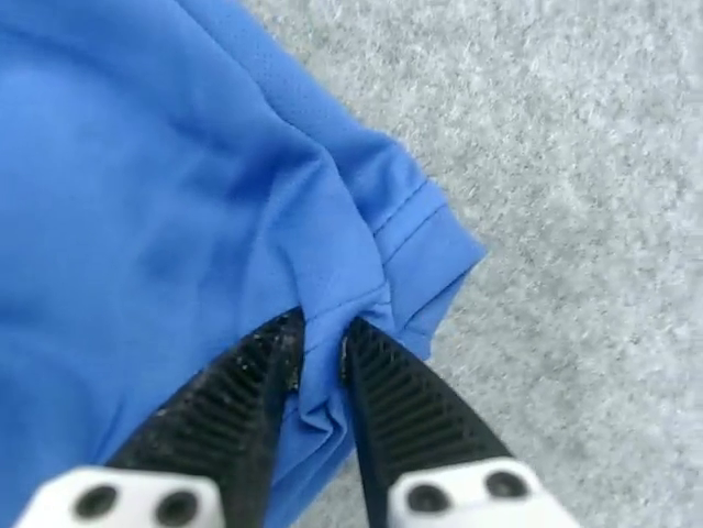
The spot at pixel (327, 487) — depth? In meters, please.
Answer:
Looks like 0.151 meters.
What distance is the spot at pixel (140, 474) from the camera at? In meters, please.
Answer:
The camera is 0.077 meters from the spot at pixel (140, 474).
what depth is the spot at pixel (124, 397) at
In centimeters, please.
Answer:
It's roughly 12.7 centimeters from the lens.
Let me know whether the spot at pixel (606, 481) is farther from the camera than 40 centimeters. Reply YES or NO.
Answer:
NO.
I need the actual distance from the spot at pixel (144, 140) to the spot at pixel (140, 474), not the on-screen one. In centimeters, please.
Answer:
They're about 7.8 centimeters apart.
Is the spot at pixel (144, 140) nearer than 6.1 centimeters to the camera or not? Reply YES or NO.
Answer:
NO.
